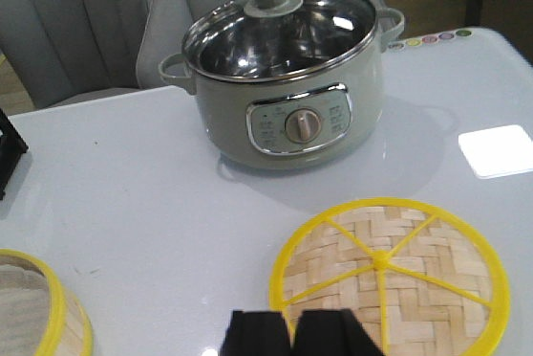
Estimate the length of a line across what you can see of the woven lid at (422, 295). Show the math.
Actual size ≈ 21.8 cm
Opposite edges: (292, 235), (502, 333)
Size in pixels = sqrt((502 - 292)^2 + (333 - 235)^2) = 232 px
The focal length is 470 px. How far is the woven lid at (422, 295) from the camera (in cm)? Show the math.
Distance = focal length * actual size / size in pixels = 470 * 21.8 / 232 = 44.2 cm
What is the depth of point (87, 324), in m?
0.475
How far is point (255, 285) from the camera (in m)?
0.492
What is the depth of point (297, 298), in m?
0.441
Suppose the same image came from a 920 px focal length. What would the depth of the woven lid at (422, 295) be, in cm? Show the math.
Distance = focal length * actual size / size in pixels = 920 * 21.8 / 232 = 86.4 cm
